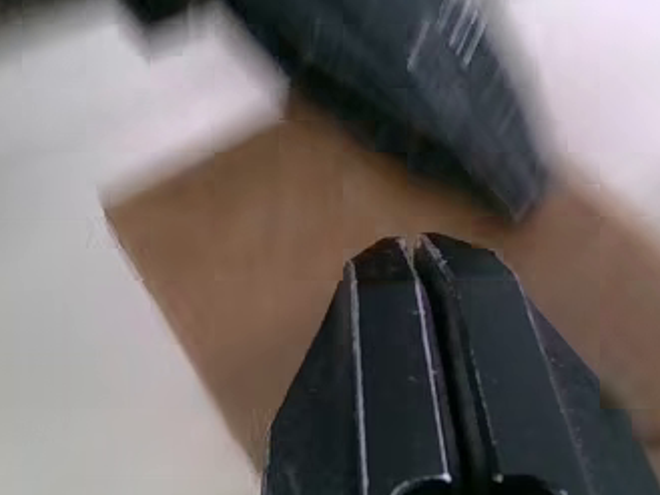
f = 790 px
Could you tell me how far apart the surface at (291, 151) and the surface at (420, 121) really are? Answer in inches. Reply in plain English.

Roughly 1.2 inches.

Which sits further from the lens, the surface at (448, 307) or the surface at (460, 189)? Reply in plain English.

The surface at (460, 189) is the farther one.

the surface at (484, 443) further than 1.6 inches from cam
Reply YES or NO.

YES

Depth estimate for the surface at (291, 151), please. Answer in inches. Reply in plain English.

I'd say 5.2 inches.

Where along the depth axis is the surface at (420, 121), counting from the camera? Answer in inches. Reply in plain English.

Looks like 4.4 inches.

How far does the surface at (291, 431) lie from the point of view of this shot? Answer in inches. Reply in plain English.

Close to 2.6 inches.

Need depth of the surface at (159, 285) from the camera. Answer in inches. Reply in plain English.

About 5.0 inches from the camera.

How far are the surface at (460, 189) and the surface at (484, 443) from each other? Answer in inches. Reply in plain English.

The distance is about 2.4 inches.

